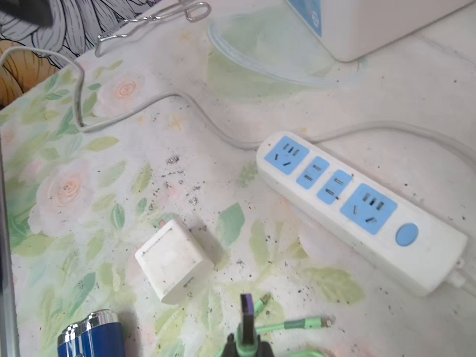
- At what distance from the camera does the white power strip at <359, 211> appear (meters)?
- ~0.210 meters
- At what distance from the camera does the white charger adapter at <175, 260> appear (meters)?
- ~0.234 meters
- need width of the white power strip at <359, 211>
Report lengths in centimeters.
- ~5.5 centimeters
